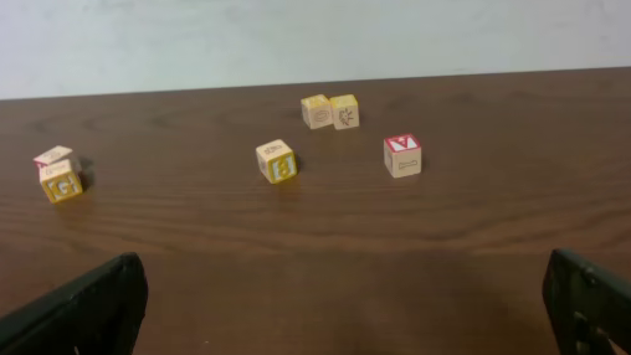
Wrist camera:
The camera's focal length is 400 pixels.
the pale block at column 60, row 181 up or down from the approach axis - Down.
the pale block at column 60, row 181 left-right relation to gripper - Left.
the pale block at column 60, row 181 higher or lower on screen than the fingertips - Higher.
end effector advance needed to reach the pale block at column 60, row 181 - 28.3 cm.
